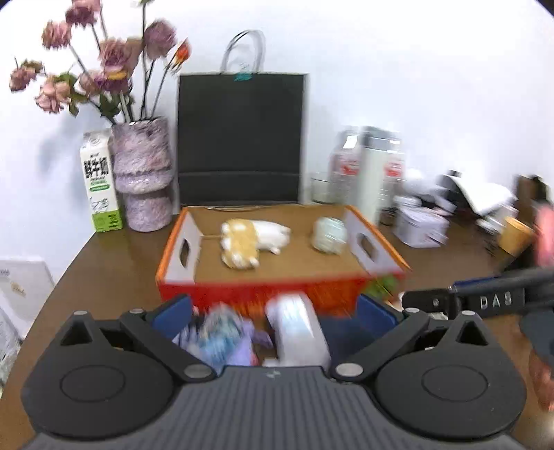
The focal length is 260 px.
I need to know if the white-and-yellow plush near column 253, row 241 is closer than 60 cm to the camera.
Yep.
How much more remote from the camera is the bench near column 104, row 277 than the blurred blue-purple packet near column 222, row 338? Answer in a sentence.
The depth of the bench near column 104, row 277 exceeds that of the blurred blue-purple packet near column 222, row 338 by 12.6 cm.
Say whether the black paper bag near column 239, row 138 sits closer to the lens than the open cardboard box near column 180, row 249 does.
Nope.
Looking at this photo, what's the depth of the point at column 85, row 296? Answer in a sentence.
The point at column 85, row 296 is at a depth of 32.3 cm.
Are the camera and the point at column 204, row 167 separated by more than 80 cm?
Nope.
